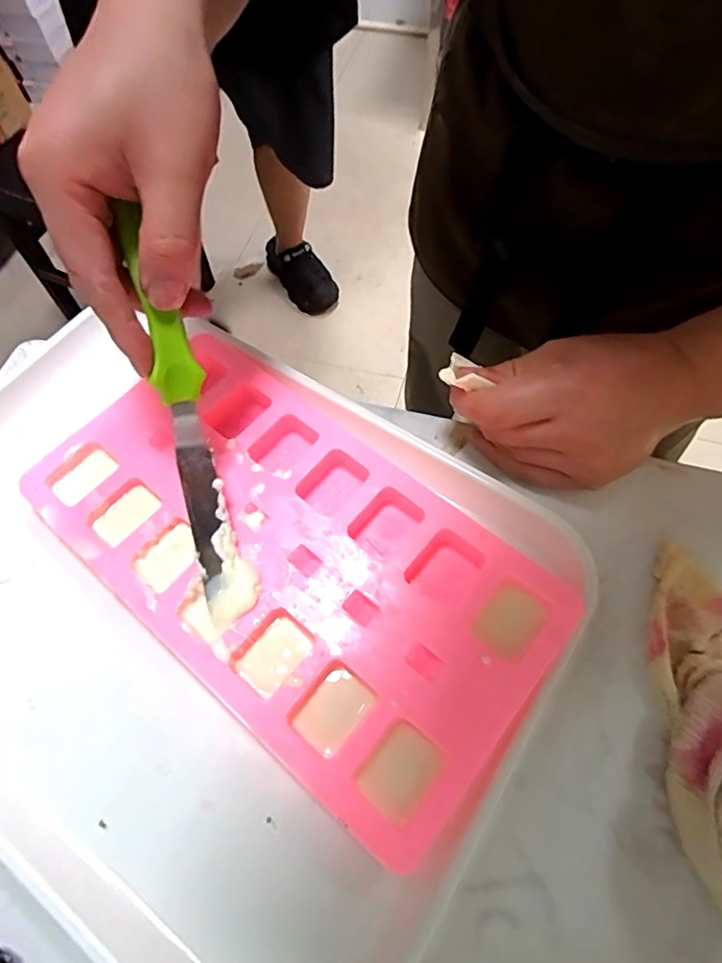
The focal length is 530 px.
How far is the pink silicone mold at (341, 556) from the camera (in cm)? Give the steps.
Endpoints: (87, 421), (473, 807)
True span ≈ 30.1 cm
Apparent span = √((473 - 87)² + (807 - 421)²) = 546 px
Depth = focal length × true span / apparent span = 530 × 30.1 / 546 = 29.2 cm
